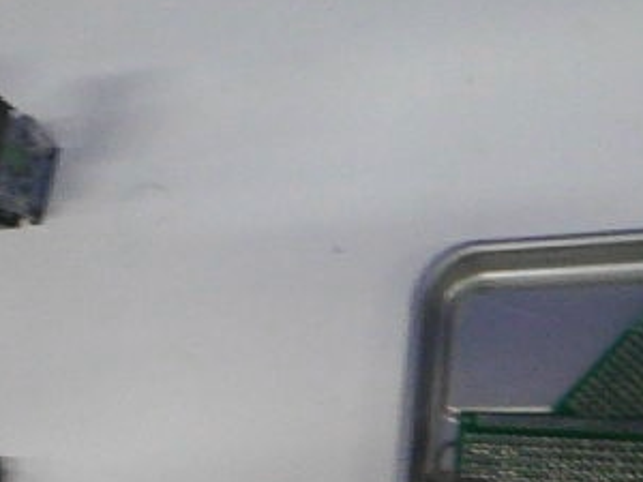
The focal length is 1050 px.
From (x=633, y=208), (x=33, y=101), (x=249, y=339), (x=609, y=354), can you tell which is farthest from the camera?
(x=33, y=101)

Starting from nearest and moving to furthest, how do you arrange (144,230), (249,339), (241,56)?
(249,339) < (144,230) < (241,56)

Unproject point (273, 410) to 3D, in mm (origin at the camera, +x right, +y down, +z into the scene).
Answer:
(-14, 48, 303)

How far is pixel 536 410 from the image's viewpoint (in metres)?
0.270

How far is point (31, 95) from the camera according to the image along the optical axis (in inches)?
16.29

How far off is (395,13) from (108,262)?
0.127 meters

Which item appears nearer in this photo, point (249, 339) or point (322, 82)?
point (249, 339)

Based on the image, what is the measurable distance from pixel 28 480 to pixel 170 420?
0.047 metres

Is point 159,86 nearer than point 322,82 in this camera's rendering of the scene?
No

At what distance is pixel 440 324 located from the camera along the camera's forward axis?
11.46 inches

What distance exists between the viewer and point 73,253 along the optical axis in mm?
364

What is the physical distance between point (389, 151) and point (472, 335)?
0.244 feet

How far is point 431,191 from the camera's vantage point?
1.049 feet

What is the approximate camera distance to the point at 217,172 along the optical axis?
0.358 m

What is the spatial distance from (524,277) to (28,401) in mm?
160

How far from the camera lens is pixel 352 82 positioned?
35.4 centimetres

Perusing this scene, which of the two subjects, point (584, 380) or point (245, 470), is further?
point (245, 470)

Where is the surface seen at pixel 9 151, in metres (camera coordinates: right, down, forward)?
(-0.103, -0.030, 0.366)

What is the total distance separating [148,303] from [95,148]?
74 mm

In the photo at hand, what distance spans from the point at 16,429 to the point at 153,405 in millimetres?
48

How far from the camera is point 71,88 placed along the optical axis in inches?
16.00

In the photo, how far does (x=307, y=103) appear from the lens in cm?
35.7

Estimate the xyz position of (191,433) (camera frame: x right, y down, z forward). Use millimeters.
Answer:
(-37, 56, 310)
